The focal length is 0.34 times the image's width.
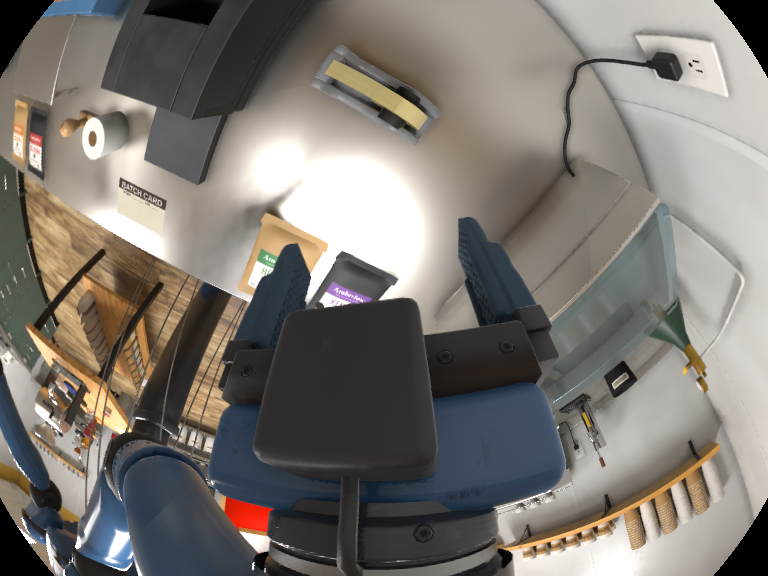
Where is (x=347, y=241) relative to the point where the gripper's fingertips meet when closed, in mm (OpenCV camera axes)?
(-54, -49, 248)

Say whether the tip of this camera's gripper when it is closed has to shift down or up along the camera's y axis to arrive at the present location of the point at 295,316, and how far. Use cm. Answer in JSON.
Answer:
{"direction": "down", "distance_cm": 3.0}

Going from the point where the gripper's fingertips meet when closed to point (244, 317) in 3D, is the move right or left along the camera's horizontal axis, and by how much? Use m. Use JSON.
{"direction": "left", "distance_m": 0.061}

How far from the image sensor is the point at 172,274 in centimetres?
140.1

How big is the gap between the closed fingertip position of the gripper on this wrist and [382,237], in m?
0.254

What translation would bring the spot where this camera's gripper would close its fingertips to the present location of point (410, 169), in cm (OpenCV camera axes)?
(4.0, -14.1, 18.4)

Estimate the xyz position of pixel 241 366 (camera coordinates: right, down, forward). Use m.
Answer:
(-0.047, 0.026, 0.075)

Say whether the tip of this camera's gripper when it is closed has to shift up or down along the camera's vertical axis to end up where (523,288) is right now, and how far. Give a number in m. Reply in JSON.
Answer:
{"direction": "down", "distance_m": 0.024}

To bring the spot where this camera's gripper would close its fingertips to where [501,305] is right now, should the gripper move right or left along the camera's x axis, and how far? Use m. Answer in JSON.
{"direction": "right", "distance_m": 0.046}

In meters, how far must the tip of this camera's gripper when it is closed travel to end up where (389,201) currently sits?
0.236

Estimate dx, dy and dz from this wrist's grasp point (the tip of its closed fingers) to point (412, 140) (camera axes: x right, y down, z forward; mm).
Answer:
(37, -154, 126)

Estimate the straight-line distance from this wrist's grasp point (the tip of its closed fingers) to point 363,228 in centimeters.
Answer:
24.7

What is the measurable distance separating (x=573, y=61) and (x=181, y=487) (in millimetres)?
638

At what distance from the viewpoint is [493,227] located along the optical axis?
0.406m

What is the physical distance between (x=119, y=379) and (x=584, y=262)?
4812mm

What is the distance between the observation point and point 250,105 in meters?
0.259

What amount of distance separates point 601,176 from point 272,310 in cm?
43.9

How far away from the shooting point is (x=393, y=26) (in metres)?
0.212

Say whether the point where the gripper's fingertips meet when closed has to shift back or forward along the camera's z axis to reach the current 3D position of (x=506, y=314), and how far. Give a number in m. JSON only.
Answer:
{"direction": "back", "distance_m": 0.069}

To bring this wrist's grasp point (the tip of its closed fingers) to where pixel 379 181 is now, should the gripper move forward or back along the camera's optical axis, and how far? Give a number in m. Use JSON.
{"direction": "forward", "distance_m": 0.192}
